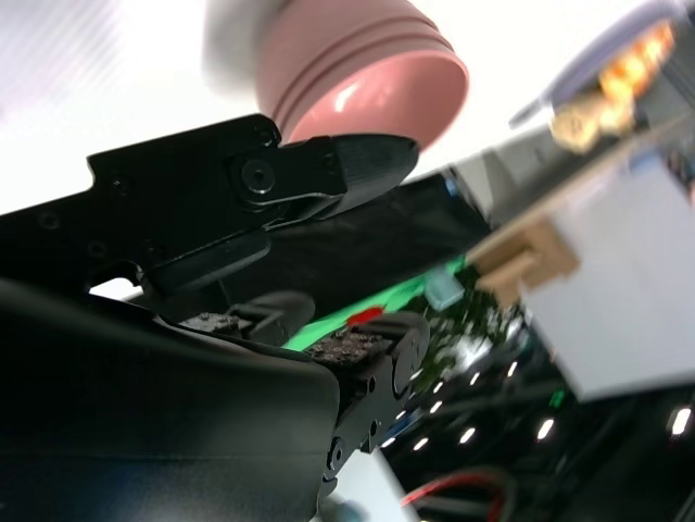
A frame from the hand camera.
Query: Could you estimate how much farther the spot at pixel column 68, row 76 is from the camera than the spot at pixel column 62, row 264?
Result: Around 14.2 centimeters.
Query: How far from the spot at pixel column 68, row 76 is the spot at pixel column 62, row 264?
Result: Around 19.4 centimeters.
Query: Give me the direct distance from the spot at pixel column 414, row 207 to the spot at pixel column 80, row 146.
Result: Around 83.4 centimeters.
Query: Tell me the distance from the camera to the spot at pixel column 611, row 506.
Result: Around 315.8 centimeters.
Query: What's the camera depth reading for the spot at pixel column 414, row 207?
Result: Around 102.5 centimeters.
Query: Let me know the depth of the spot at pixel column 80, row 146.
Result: Around 25.5 centimeters.
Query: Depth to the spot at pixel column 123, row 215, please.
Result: Around 7.6 centimeters.
